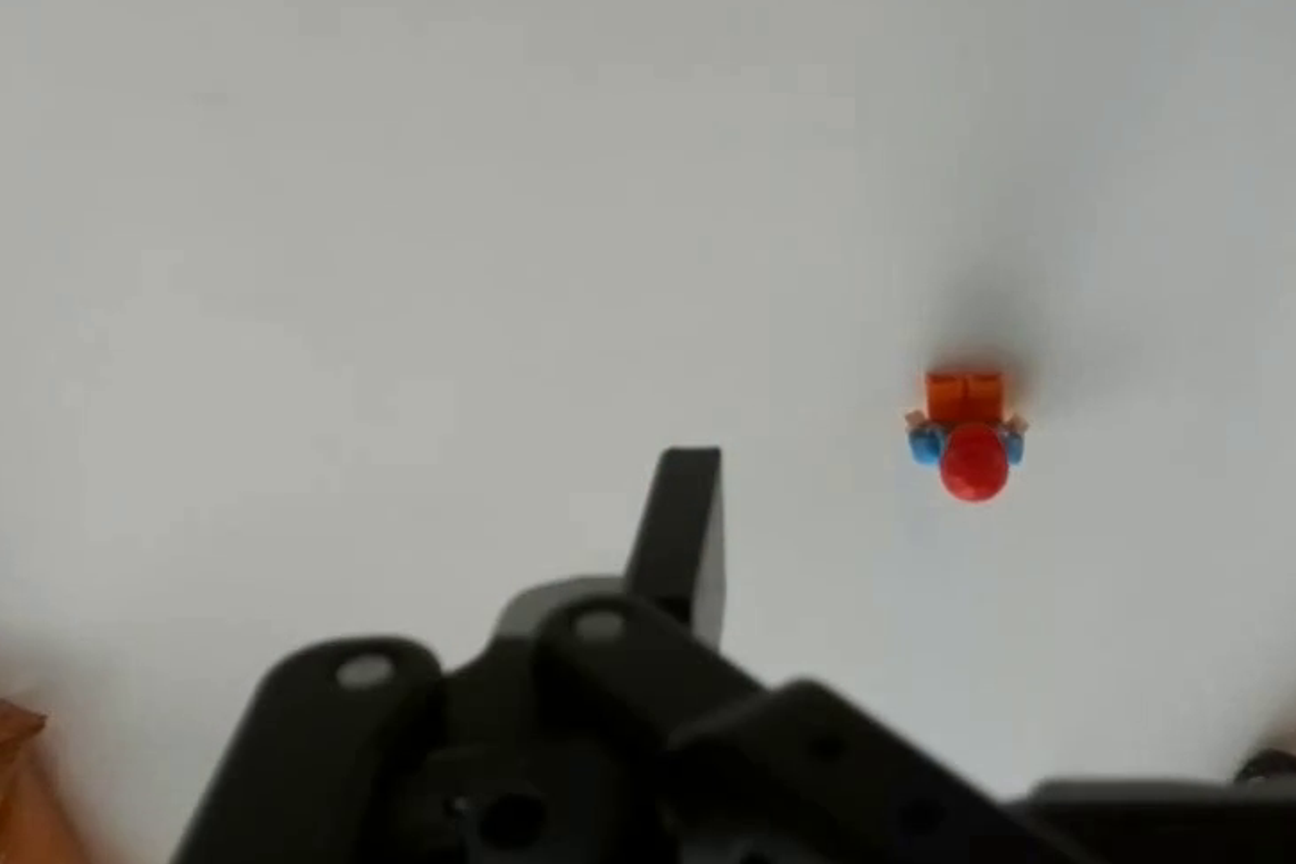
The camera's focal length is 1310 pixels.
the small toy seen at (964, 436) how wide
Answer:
Roughly 2.1 centimeters.
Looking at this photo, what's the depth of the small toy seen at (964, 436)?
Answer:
Roughly 23.4 centimeters.
